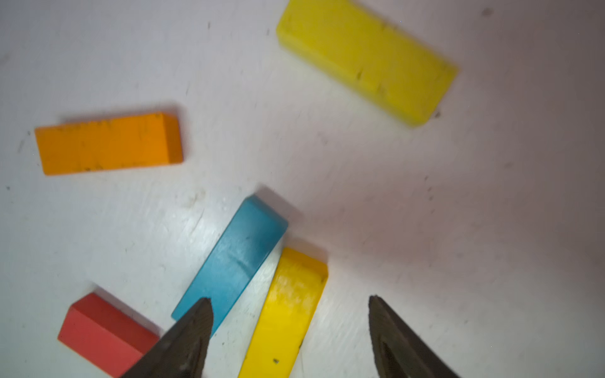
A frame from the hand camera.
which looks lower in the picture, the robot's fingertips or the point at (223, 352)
In the picture, the point at (223, 352) appears lower than the robot's fingertips.
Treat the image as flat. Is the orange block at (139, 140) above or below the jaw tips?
The orange block at (139, 140) appears above the jaw tips in the image.
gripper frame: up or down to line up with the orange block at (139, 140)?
Shift up.
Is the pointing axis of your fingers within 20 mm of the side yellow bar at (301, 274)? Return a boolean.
True
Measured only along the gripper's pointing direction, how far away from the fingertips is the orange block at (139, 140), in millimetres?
Approx. 57 mm.
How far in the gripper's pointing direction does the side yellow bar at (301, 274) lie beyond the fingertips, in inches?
That'd be 1.1 in.
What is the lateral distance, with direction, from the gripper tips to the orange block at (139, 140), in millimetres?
Around 90 mm left.
